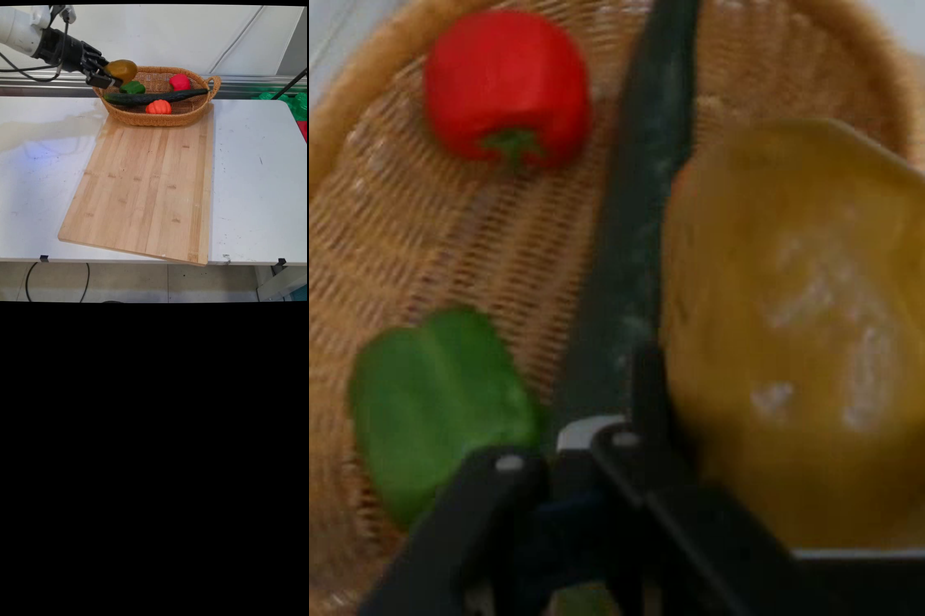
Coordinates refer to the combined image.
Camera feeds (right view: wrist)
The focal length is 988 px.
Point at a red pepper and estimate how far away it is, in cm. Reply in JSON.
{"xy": [509, 87], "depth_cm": 44.1}
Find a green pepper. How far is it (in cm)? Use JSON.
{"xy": [437, 407], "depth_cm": 35.9}
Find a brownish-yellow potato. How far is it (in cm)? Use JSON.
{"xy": [821, 329], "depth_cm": 14.5}
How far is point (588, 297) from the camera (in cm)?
37.7
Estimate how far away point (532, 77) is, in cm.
44.3
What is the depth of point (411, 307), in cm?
45.6
